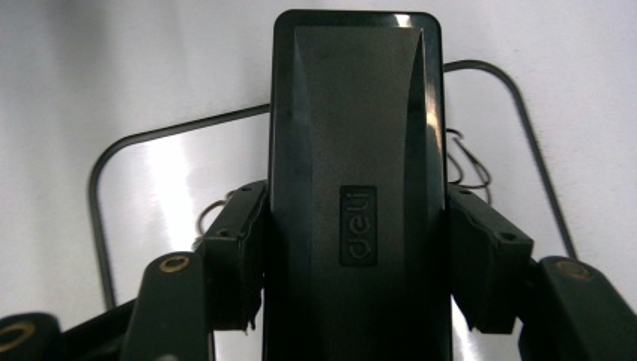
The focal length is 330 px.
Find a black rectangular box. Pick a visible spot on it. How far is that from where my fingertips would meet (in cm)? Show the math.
Where the fingertips would meet: pixel (343, 199), depth ≈ 11.2 cm
Black rectangular box: pixel (358, 187), depth ≈ 7.9 cm
Ahead = object depth - fingertip depth = 7.9 - 11.2 = -3.3 cm
Right of the fingertips ≈ 0.1 cm
Down from the fingertips ≈ -0.5 cm
Straight-line distance = √(ahead² + right² + down²) = √((-3.3)² + 0.1² + (-0.5)²) = 3.3 cm
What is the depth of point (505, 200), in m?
0.122
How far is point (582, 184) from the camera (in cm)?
12.8
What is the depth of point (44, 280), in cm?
11.4
